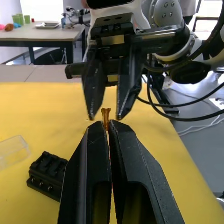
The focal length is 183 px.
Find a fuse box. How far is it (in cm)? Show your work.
Position in the image: (47, 173)
Edges: (42, 193), (51, 154)
Span in pixels = √((51 - 42)² + (193 - 154)²) = 40 px
Actual span ≈ 4.8 cm
Distance = focal length × actual span / span in pixels = 183 × 4.8 / 40 = 22.0 cm
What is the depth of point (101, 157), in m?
0.07
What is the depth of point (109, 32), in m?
0.15
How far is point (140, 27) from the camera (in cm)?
16.1
